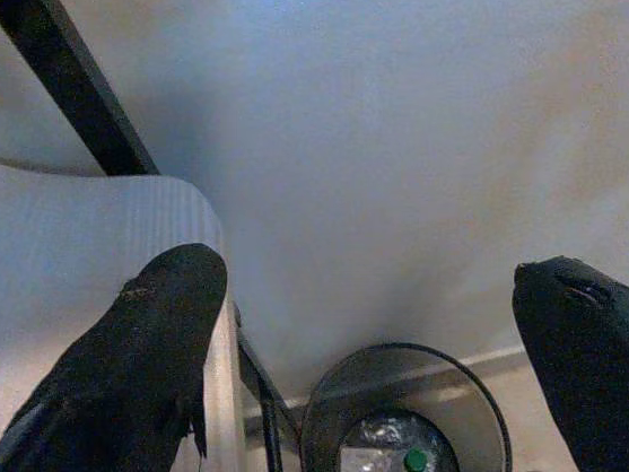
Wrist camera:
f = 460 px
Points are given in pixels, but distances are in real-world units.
The point at (496, 424) lies at a distance from the point at (558, 305) of about 0.579 m.
The z-distance from the camera to the point at (344, 188) is 0.396 m.
The estimated depth of the point at (143, 370) from the camera is 0.067 m.
The distance from the camera to the point at (571, 158) is 0.427 m.
Between the point at (344, 188) and the point at (143, 370), the distance is 0.339 m.
The point at (416, 154) is at a depth of 0.383 m.
The actual distance between the point at (247, 159) and the point at (571, 158) is close to 0.305 m.
Seen from the camera, the point at (558, 305) lies at a depth of 0.082 m.
